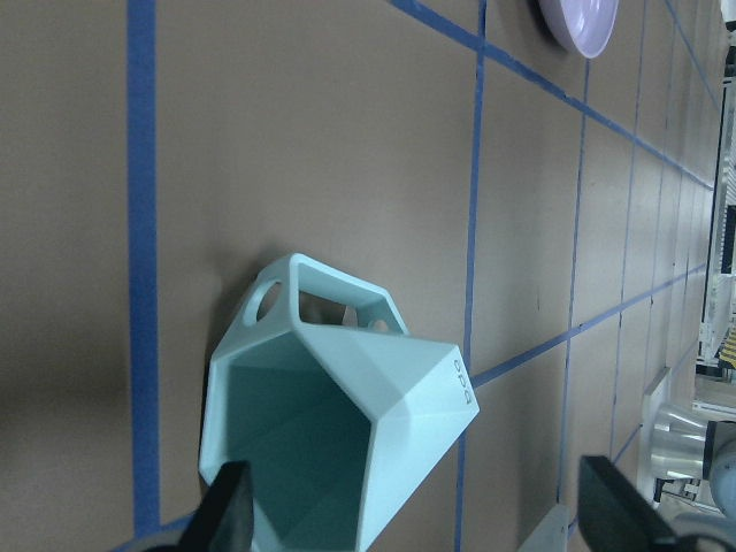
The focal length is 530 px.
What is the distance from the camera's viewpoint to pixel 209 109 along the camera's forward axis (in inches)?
7.73

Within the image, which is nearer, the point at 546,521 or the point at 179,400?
the point at 179,400

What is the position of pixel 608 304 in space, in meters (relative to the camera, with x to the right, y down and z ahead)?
(0.319, 0.035, 0.714)

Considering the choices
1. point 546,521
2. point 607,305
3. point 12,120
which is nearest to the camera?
point 12,120

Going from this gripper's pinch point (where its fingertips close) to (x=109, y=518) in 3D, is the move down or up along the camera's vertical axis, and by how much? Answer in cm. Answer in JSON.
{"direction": "down", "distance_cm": 2.3}

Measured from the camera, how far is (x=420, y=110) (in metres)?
0.310

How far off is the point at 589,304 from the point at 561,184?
18.4cm

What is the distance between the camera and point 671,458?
1003 millimetres

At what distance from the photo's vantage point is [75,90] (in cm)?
15.8

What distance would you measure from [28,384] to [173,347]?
4.7 centimetres

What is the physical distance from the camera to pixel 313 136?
24.1 centimetres

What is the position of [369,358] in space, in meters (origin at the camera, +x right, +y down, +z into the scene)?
(0.000, 0.029, 0.192)

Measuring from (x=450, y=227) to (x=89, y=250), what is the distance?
232mm

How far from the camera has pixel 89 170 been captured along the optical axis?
0.537ft

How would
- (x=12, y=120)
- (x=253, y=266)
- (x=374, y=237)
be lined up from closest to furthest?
(x=12, y=120)
(x=253, y=266)
(x=374, y=237)

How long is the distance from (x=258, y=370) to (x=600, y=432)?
2.147 feet

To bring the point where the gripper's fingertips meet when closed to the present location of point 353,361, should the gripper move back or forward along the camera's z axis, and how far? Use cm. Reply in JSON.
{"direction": "forward", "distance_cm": 2.3}

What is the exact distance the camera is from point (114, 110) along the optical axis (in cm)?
16.8

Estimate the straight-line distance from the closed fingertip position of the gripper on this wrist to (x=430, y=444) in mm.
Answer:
43

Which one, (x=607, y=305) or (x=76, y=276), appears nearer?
(x=76, y=276)

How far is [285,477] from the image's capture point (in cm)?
21.9

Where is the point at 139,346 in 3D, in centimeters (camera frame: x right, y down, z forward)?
(-7.9, 2.3, 18.1)

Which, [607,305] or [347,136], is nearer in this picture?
[347,136]

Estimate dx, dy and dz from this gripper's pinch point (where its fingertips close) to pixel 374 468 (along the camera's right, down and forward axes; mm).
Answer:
(-11, 1, 3)

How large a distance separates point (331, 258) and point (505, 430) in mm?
275

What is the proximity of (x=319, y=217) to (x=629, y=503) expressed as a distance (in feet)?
0.564

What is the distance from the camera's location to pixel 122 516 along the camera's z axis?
18.1cm
